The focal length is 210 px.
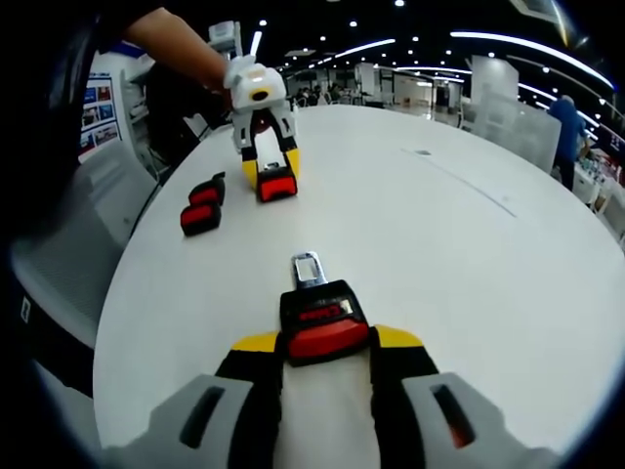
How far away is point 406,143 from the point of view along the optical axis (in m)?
0.454

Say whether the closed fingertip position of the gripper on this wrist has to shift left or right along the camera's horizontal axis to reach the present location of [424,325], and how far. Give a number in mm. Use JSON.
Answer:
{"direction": "right", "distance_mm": 69}

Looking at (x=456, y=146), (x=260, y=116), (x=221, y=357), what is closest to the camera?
(x=221, y=357)

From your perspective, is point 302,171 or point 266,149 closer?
point 302,171

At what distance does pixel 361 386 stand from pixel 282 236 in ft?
0.503

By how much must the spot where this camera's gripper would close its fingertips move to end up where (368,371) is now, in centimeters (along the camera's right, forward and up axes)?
(2.6, -2.1, -1.8)

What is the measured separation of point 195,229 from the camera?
0.696ft

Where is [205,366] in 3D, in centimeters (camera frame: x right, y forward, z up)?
(-7.9, 10.7, -8.8)

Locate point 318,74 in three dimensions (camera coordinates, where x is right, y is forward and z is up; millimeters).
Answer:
(-23, 4881, 5107)

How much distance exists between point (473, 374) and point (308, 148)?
484 millimetres

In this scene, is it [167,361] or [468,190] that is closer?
[167,361]

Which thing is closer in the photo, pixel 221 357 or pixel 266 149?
pixel 221 357

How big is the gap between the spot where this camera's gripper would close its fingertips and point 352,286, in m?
0.044

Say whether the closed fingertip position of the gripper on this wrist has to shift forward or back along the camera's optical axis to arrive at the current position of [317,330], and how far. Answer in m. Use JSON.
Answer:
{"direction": "back", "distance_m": 0.022}

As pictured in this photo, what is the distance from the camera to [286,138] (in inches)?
10.74

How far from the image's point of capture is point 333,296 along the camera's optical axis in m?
0.123

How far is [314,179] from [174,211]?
24.1 centimetres

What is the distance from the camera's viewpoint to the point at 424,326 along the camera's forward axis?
0.398 feet

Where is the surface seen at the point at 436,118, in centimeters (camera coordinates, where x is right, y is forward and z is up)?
(303.5, 407.1, 316.2)

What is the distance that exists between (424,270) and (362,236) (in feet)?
0.220

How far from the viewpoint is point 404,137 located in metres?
0.506

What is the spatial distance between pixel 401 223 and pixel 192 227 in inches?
9.32

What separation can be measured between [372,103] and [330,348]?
233.30 inches

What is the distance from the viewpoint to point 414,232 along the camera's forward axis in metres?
0.195

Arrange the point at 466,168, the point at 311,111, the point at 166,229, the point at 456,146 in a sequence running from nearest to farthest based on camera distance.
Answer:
the point at 166,229, the point at 466,168, the point at 456,146, the point at 311,111

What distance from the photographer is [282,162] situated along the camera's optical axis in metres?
0.378

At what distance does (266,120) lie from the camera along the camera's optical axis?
0.916 feet
